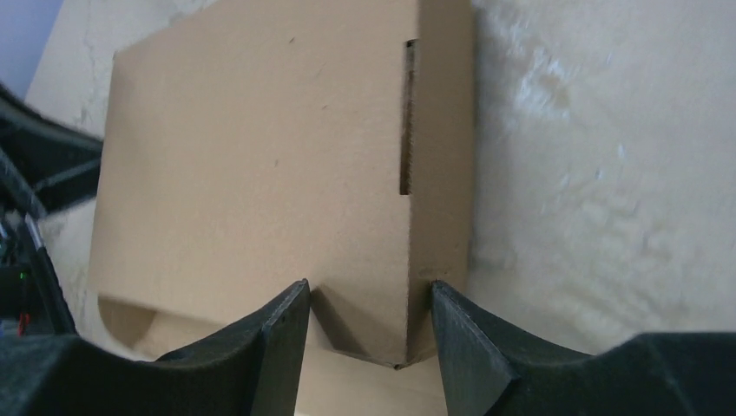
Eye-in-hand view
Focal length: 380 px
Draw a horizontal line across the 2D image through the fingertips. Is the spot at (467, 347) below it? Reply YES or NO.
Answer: YES
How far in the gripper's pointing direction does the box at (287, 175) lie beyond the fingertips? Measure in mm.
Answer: 47
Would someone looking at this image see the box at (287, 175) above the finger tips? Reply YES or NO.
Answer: YES
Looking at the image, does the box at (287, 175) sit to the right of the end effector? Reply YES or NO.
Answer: NO
